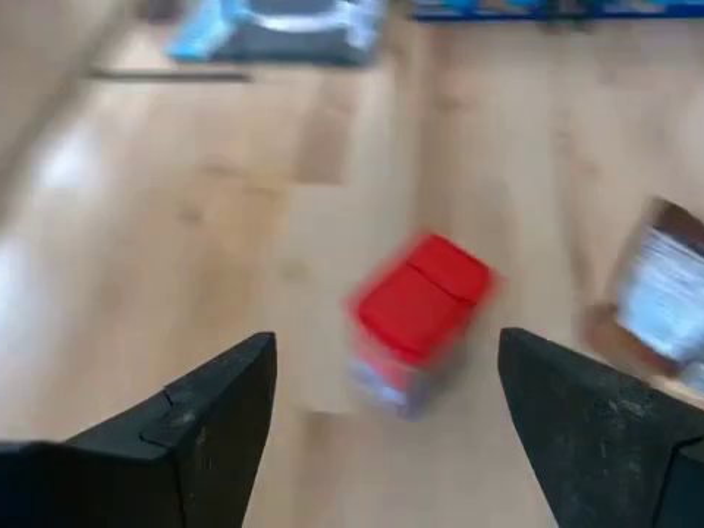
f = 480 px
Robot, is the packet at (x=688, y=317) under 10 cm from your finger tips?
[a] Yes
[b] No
[b]
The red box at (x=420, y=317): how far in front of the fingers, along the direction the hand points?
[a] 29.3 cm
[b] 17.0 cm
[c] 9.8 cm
[c]
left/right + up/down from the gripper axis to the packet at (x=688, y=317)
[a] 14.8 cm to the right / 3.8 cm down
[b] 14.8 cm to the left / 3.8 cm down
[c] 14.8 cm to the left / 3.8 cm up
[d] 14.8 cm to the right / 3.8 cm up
[a]
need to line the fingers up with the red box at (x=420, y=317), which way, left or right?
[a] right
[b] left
[a]
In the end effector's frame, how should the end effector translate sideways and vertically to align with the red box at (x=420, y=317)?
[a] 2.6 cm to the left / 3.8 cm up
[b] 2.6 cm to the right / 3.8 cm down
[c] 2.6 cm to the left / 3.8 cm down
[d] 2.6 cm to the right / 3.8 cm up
[b]
